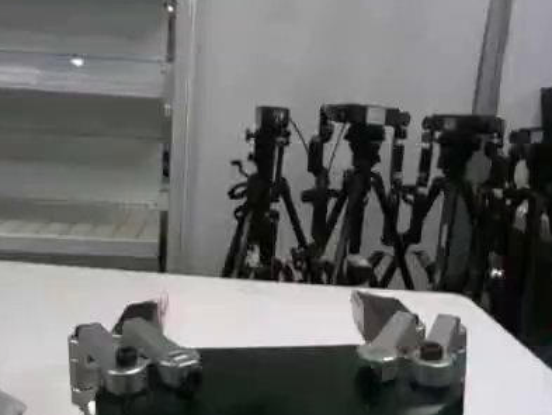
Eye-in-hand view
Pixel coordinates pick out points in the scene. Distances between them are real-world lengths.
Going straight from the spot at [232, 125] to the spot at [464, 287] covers 0.88 meters.
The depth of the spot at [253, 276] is 1.16 meters.
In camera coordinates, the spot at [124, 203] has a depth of 1.40 meters.
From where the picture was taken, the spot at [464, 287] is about 1.26 meters away.
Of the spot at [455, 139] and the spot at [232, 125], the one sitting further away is the spot at [232, 125].
